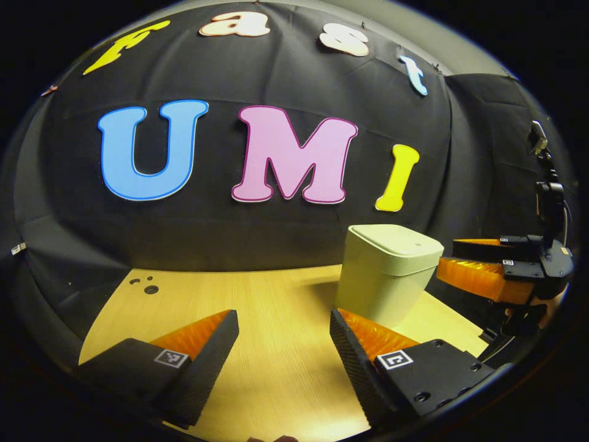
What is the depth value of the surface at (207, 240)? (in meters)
0.564
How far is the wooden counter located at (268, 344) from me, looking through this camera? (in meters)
0.377
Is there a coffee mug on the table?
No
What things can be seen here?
Wooden table, lidded bin, black cloth, colorful letters, grippers with orange parts
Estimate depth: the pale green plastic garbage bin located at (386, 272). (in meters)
0.335
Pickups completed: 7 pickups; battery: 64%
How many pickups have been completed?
7 pickups
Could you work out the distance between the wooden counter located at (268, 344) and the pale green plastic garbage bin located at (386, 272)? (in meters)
0.323
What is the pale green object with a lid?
A small bin
